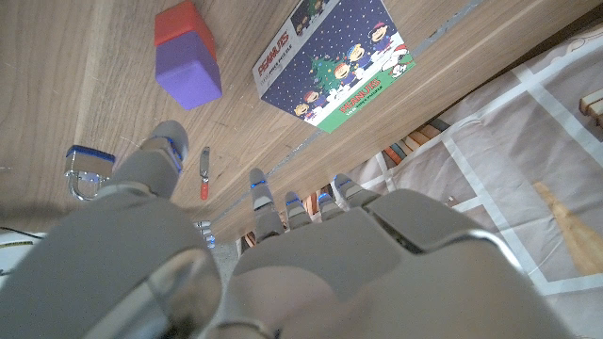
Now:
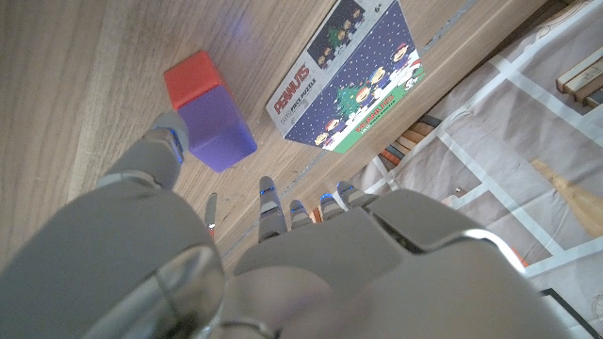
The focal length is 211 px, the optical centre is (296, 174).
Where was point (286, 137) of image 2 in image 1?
[264, 99]
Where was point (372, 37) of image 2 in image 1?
[342, 8]
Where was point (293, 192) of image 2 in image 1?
[288, 168]
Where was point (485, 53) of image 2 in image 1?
[510, 59]
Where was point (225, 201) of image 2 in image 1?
[218, 159]
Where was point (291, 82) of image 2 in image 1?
[274, 47]
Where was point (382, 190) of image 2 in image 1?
[379, 187]
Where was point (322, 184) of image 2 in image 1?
[319, 168]
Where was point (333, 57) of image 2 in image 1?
[307, 26]
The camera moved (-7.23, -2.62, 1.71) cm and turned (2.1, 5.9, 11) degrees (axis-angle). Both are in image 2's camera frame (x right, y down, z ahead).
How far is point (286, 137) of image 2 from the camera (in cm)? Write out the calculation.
Match in image 1: (264, 99)
Lens distortion: small
Corrected for the turn = (264, 99) rotated by (-2.1, -5.9, -11) degrees = (229, 115)
Shift in x = 229 - 286 = -57 px
Pixels from centre = 229 - 296 = -67 px
Depth = (focal length × move right - pixels from centre × move ahead) / shift = (211 × (-7.23) - (-67) × 1.71) / (-57) = (-1525.53 - (-114.57)) / (-57) = -1410.96 / (-57) = 24.8 cm
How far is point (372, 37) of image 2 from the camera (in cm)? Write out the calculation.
Match in image 1: (342, 8)
Lens distortion: small, but non-square pixels can throw off triangulation
Depth by eye ≈ 18.7 cm
